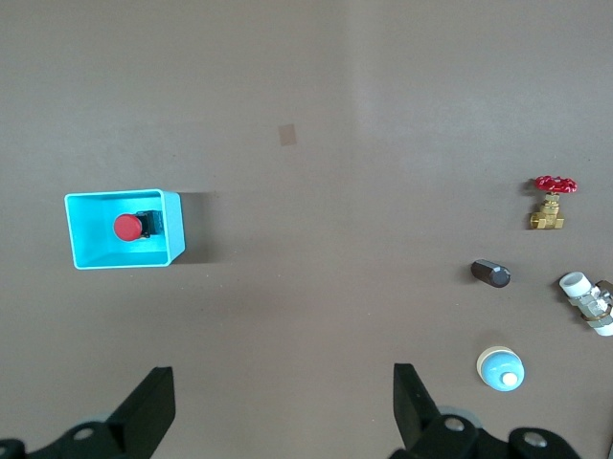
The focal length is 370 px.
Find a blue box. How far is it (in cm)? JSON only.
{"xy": [92, 212], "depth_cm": 55.5}
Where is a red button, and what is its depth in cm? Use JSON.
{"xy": [128, 227], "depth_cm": 50.4}
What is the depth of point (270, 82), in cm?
53.5
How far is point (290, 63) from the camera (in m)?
0.53
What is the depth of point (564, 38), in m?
0.50
